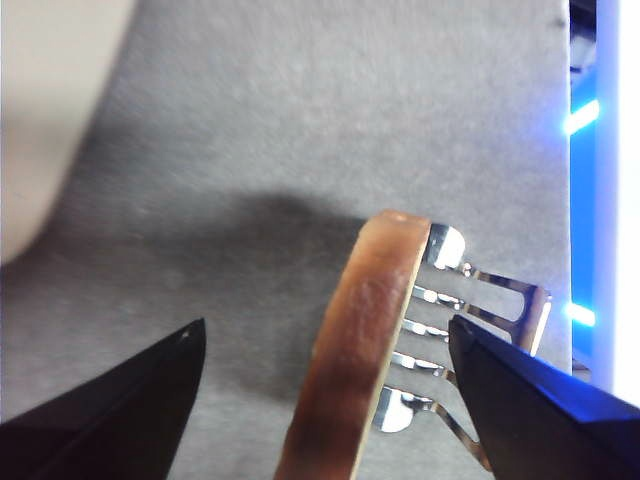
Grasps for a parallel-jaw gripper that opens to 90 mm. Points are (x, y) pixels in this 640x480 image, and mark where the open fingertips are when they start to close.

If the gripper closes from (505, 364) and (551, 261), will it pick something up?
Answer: Yes

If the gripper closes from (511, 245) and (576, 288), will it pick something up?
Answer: No

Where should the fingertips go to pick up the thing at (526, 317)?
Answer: [[485, 289], [553, 328]]

